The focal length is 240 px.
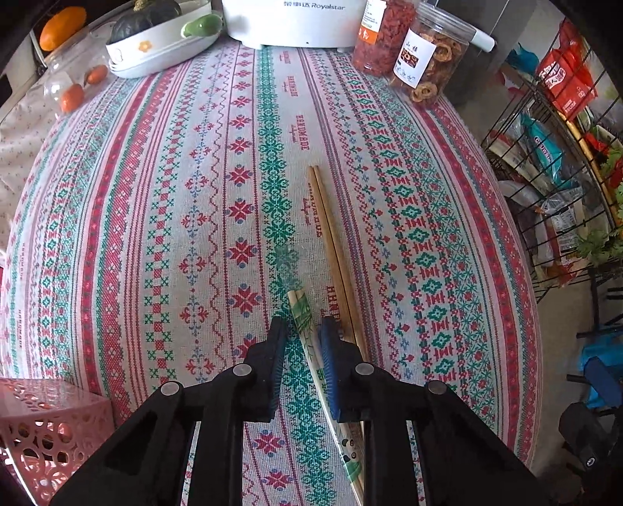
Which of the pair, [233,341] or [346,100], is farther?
[346,100]

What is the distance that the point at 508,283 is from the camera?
141mm

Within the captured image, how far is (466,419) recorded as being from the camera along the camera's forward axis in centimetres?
4.8

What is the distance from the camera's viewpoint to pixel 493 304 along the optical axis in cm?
13.8

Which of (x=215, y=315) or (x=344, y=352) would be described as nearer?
(x=344, y=352)

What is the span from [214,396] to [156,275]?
0.10m

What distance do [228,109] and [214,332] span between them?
18.3 centimetres

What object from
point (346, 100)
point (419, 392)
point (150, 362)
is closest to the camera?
point (419, 392)

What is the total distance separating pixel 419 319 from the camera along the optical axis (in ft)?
0.44

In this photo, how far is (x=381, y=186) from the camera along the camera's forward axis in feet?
0.53

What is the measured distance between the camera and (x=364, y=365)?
0.267 feet

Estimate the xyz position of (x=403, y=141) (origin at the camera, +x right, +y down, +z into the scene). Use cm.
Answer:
(8.7, -10.7, 17.9)

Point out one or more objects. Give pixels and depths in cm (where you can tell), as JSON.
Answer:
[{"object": "patterned tablecloth", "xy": [155, 217], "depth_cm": 14.2}, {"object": "white pot", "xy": [292, 19]}, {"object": "pink perforated utensil holder", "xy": [42, 420]}, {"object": "dark squash", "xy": [144, 21]}]

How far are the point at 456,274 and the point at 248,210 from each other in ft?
0.49

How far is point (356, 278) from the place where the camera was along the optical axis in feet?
0.46

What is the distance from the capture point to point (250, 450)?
0.10 metres

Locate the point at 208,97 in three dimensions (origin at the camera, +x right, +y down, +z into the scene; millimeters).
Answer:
(-94, -162, 179)

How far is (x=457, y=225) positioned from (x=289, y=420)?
7.05 inches
